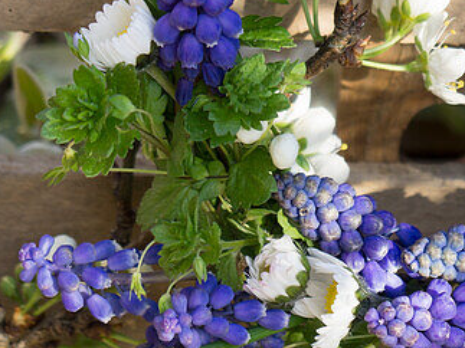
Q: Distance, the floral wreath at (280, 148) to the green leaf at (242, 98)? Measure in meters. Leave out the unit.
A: 0.019
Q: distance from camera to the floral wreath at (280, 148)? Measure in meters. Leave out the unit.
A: 0.443
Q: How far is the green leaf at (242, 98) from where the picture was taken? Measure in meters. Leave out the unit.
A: 0.430
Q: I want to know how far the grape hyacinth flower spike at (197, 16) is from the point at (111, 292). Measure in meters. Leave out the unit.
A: 0.074
